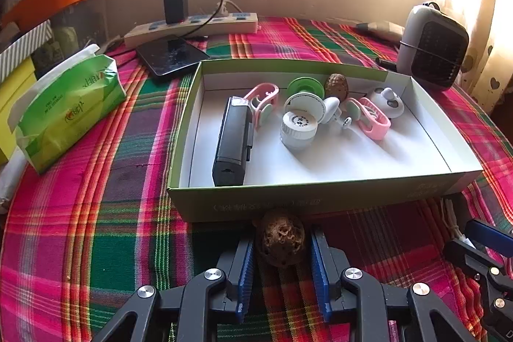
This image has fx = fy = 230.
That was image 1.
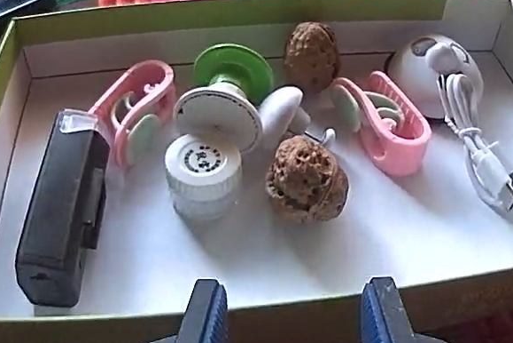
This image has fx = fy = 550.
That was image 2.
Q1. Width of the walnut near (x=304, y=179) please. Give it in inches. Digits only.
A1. 1.1

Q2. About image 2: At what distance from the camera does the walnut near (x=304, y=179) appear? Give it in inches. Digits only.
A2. 6.9

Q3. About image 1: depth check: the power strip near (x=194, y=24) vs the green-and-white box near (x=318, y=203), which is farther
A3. power strip

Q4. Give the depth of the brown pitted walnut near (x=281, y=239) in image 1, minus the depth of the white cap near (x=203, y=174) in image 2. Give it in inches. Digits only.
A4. -3.2

